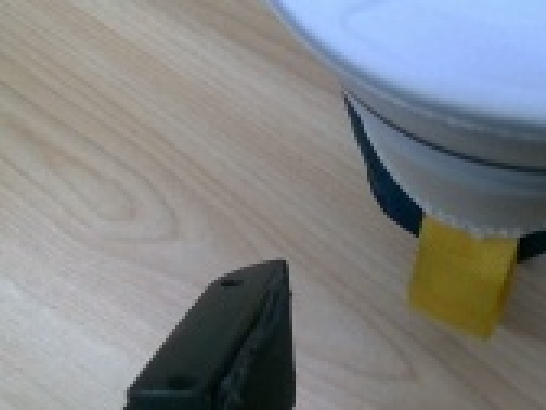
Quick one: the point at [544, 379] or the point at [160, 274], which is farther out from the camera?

the point at [160, 274]

